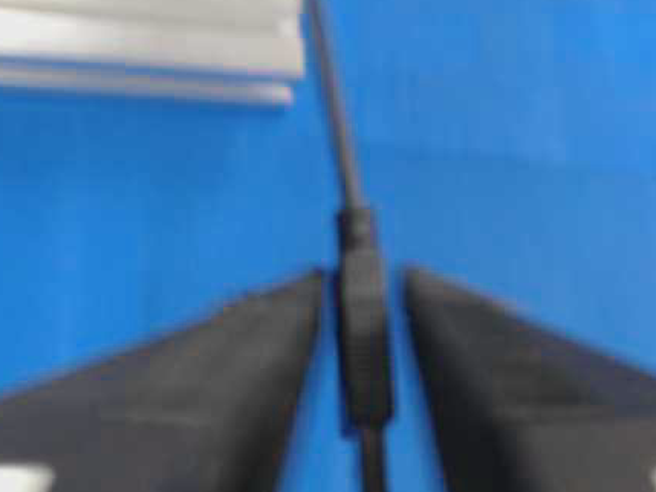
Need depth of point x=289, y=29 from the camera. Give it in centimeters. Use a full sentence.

The distance from the camera to point x=289, y=29 is 27.3 cm.

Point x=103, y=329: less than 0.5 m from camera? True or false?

True.

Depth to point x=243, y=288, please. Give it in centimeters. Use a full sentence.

Point x=243, y=288 sits 27.5 cm from the camera.

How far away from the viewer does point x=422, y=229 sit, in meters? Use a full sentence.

Point x=422, y=229 lies at roughly 0.291 m from the camera.

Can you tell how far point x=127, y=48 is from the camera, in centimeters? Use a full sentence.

Point x=127, y=48 is at a depth of 25.9 cm.

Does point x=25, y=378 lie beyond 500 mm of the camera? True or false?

False.

